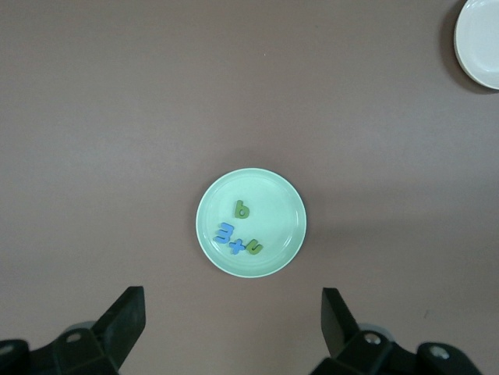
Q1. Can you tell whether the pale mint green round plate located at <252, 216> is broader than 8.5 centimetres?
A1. yep

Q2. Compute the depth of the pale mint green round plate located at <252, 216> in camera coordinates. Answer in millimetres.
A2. 567 millimetres

